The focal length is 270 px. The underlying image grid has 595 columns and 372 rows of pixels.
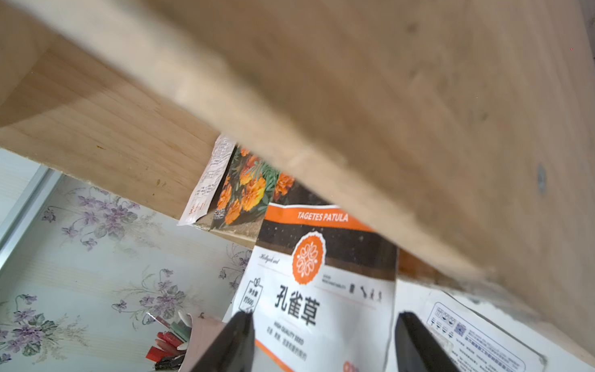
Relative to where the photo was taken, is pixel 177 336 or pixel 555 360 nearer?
pixel 555 360

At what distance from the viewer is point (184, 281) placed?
643mm

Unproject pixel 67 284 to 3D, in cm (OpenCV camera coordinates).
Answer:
(-42.0, 16.8, 54.6)

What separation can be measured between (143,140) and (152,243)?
0.31 metres

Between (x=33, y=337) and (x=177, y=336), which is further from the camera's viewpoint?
(x=33, y=337)

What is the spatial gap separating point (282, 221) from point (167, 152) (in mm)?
270

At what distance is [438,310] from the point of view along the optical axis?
0.28 meters

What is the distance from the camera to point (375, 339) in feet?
0.31

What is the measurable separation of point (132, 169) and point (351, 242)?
32.8 cm

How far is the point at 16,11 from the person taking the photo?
227 mm

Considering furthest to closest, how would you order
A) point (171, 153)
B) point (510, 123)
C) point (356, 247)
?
point (171, 153)
point (356, 247)
point (510, 123)

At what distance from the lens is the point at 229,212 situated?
239 mm

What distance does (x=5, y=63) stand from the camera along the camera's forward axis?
0.26m

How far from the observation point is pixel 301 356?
0.11m

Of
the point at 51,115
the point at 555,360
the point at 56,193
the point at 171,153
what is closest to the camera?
the point at 555,360

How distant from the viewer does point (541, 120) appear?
0.08 m

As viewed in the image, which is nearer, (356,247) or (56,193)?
(356,247)

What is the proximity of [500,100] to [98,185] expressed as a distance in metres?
0.39

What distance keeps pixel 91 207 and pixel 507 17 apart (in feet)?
2.14

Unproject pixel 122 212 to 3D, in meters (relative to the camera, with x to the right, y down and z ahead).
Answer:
(-0.342, 0.046, 0.569)

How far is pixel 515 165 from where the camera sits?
0.219ft

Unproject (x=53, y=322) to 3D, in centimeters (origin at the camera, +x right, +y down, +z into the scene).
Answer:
(-44.0, 22.9, 54.5)

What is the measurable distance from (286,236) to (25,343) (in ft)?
2.10
